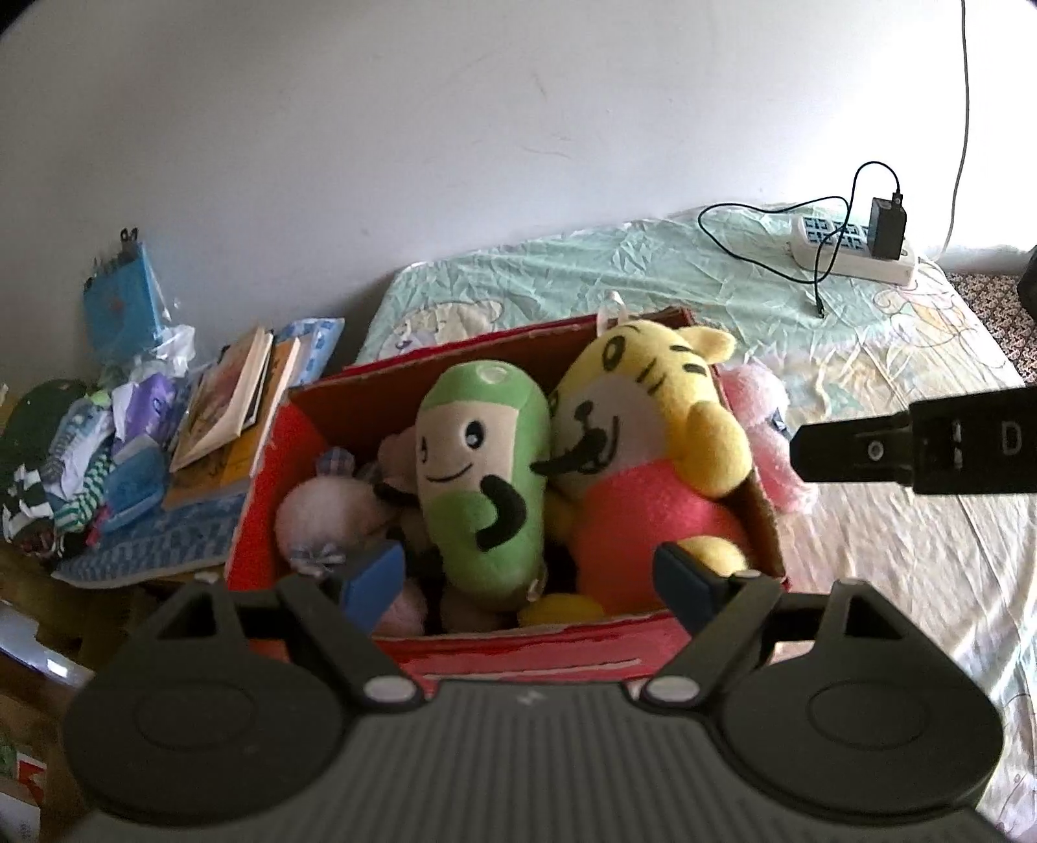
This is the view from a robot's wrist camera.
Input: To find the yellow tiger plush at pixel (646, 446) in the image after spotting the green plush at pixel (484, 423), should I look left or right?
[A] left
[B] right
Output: [B] right
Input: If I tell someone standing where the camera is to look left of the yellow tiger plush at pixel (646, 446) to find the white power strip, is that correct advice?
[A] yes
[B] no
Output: [B] no
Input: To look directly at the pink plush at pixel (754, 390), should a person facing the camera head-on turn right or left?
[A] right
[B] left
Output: [B] left
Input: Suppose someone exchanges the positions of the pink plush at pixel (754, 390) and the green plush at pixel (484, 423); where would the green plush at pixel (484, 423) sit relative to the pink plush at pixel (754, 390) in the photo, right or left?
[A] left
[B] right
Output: [B] right
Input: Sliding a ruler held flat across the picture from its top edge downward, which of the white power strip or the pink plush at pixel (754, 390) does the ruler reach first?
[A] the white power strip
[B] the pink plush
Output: [A] the white power strip
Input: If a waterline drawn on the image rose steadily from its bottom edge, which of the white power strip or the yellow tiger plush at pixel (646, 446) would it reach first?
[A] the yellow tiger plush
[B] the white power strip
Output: [A] the yellow tiger plush
